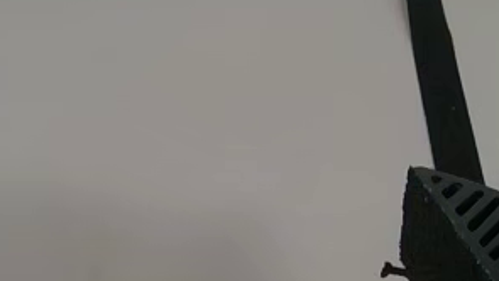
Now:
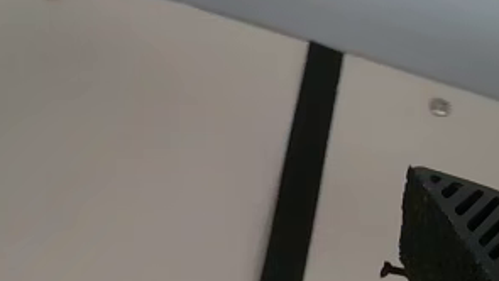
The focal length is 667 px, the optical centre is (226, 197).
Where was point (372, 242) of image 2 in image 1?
out of view
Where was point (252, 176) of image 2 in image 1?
out of view
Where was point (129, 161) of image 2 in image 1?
out of view
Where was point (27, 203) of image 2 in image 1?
out of view
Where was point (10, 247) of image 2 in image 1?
[204, 16]
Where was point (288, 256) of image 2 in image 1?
out of view
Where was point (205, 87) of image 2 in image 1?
out of view
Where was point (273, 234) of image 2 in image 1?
out of view
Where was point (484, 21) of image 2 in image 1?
out of view
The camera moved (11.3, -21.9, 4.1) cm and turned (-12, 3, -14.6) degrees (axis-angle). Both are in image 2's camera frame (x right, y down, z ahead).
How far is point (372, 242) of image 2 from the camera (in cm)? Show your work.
In image 1: out of view, so can't triangulate
Depth by eye: about 37.0 cm
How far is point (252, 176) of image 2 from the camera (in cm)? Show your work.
In image 1: out of view, so can't triangulate
Depth by eye: about 37.3 cm
